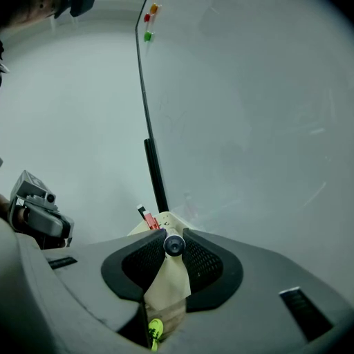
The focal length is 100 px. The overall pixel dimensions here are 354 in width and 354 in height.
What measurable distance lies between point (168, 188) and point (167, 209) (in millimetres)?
60

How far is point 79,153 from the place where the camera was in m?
0.28

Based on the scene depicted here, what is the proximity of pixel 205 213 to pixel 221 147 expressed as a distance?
0.229 feet

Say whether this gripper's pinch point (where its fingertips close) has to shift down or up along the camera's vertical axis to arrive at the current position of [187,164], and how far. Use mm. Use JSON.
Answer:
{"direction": "up", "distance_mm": 66}

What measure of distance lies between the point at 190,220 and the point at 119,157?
27.2 centimetres

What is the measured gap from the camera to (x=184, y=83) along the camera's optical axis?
0.09m

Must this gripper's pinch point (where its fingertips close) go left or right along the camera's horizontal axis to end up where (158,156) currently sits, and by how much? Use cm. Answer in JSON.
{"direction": "left", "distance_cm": 2.7}

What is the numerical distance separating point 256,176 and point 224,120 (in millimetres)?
42

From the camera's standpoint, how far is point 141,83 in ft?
0.67

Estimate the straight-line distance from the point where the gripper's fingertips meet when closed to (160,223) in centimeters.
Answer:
12.0

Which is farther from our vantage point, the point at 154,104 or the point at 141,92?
the point at 141,92

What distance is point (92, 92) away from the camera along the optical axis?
0.25 m

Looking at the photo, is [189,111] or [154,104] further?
[154,104]

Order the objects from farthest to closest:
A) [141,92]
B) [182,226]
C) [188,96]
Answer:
[141,92] > [182,226] > [188,96]

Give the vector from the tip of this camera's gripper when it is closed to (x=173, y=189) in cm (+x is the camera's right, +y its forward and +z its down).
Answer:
(0.2, 6.4, -3.1)

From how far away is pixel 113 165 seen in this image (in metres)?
0.29

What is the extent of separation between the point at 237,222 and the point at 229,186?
0.097ft

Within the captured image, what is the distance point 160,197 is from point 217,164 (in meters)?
0.17

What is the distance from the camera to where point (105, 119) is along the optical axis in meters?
0.27

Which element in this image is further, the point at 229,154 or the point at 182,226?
the point at 182,226

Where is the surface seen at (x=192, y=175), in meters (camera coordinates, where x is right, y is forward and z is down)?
(0.016, 0.114, -0.002)

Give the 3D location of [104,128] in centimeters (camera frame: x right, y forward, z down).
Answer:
(-23.0, 27.3, -15.2)

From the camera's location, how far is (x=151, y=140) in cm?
21.4

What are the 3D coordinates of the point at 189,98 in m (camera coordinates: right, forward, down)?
(0.012, 0.087, -0.076)

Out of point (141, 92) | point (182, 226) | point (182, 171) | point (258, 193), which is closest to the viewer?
point (258, 193)

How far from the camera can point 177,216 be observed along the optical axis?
7.15 inches

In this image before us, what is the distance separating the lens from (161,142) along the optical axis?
171 mm
